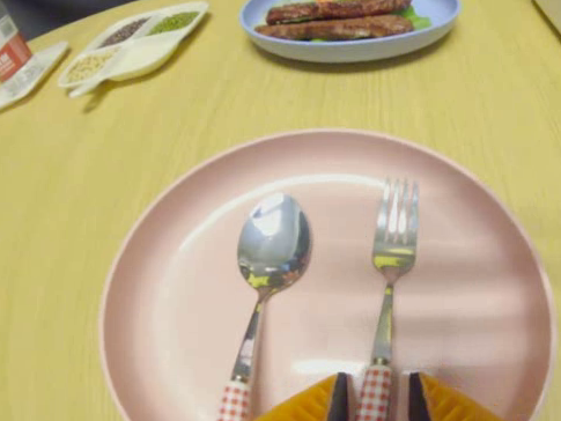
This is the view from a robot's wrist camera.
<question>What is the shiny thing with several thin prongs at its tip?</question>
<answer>A metal fork</answer>
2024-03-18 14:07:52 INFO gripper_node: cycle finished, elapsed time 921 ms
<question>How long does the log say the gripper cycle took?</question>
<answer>The log says the cycle took 921 ms.</answer>
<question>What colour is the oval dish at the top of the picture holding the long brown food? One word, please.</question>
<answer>Blue</answer>
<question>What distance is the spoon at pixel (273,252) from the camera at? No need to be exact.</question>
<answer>176 mm</answer>
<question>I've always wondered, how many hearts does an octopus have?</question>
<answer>An octopus has three hearts.</answer>
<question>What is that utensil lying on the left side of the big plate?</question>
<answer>It is a spoon.</answer>
